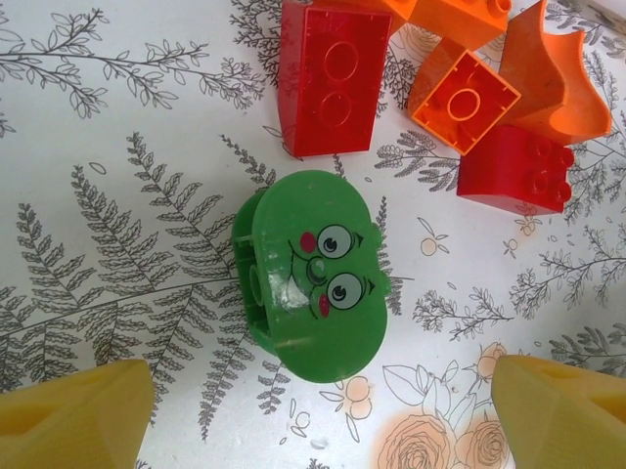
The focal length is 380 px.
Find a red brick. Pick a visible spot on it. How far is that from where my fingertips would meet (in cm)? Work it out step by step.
Where the fingertips would meet: pixel (323, 374), depth: about 9.4 cm
Red brick: pixel (328, 78), depth: about 12.7 cm
Forward = object depth - fingertip depth = 12.7 - 9.4 = 3.3 cm
Right of the fingertips: about 0.2 cm
Down from the fingertips: about -8.7 cm
Straight-line distance = sqrt(forward^2 + right^2 + down^2) = sqrt(3.3^2 + 0.2^2 + (-8.7)^2) = 9.3 cm
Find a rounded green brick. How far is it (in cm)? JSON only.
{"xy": [313, 274], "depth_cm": 11.1}
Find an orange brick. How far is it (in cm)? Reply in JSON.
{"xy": [465, 98], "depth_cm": 15.4}
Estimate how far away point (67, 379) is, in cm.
7.9
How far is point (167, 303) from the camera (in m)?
0.124
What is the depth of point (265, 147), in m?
0.140
